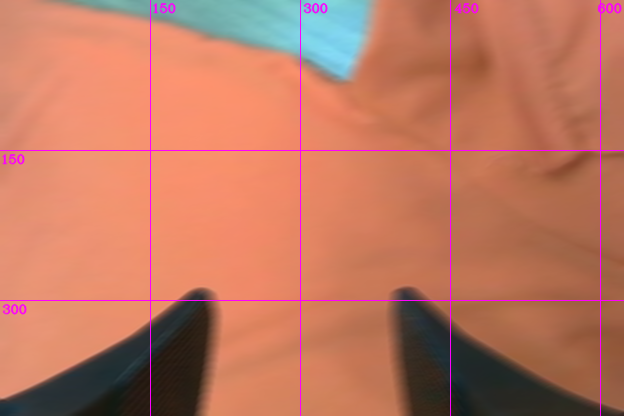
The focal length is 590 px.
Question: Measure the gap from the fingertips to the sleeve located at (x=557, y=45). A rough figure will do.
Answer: 12 cm.

